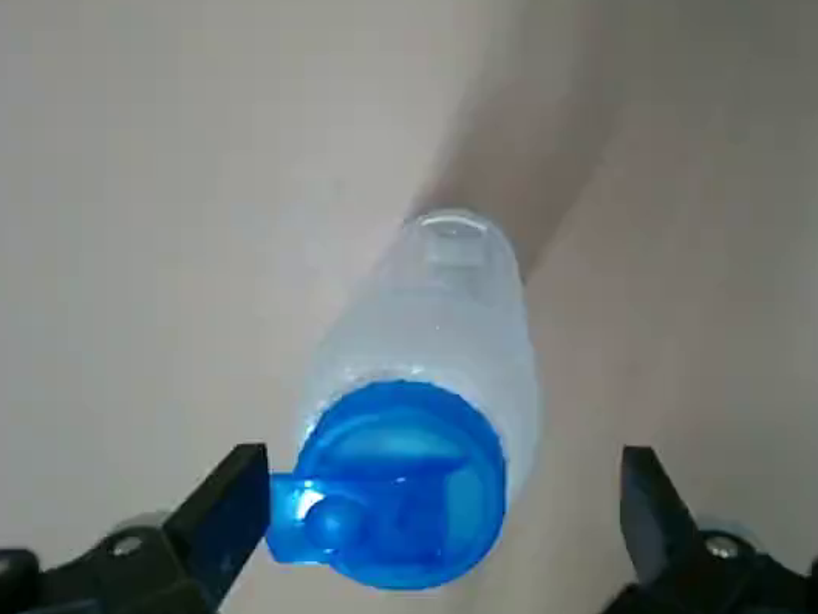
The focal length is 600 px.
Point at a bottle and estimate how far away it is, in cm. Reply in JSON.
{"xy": [413, 461], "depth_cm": 16.4}
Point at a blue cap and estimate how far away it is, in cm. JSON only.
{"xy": [393, 495], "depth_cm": 16.2}
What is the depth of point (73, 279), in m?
0.405
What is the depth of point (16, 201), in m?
0.393
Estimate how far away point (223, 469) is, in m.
0.124
